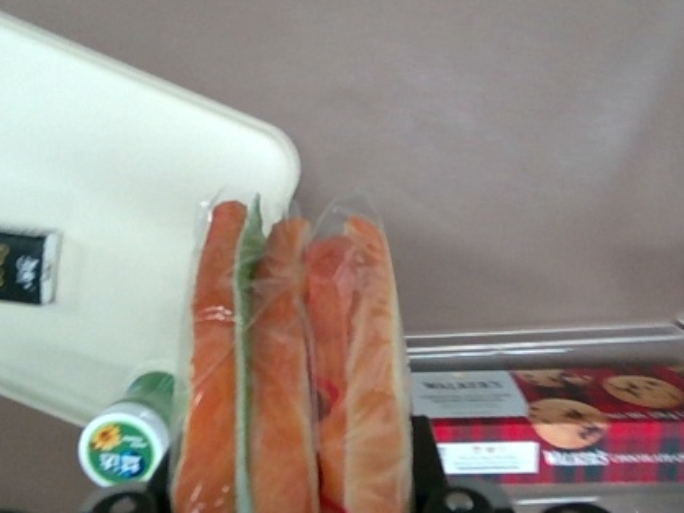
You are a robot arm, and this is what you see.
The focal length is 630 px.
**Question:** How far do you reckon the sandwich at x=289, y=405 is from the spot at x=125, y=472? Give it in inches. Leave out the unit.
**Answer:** 13

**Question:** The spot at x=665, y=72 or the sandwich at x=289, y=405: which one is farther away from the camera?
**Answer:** spot at x=665, y=72

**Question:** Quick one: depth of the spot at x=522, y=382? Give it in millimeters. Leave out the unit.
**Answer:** 430

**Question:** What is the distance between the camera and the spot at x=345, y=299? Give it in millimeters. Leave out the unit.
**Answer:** 154

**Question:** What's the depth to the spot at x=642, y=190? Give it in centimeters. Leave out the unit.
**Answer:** 46

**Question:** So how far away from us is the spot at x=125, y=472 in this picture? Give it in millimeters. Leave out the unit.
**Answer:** 416

